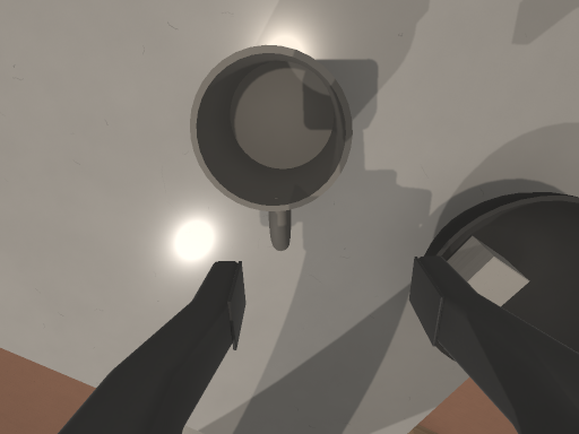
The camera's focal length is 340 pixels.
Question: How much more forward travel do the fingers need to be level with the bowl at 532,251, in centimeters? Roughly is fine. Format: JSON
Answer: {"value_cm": 12}

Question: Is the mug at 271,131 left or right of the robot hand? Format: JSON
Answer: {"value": "left"}

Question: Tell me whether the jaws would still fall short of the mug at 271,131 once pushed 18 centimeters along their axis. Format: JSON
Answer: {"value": false}

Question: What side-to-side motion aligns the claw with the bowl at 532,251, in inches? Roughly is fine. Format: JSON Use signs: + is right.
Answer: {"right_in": 6}

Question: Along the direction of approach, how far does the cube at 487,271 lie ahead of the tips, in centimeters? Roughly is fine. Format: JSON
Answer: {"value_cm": 9}

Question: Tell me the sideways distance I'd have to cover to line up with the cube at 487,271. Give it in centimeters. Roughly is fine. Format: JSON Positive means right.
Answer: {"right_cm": 11}

